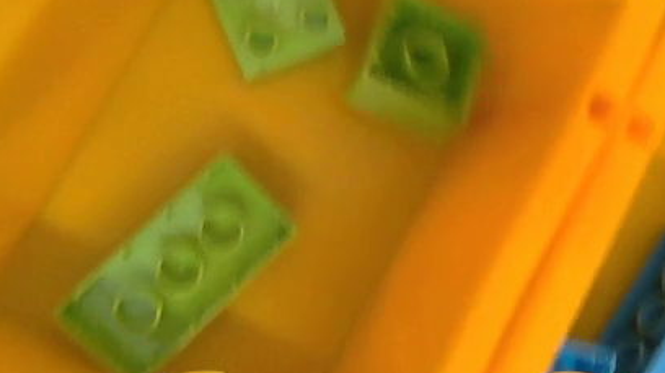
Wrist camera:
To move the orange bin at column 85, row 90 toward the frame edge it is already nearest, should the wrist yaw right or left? right
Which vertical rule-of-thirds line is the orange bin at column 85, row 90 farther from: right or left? right
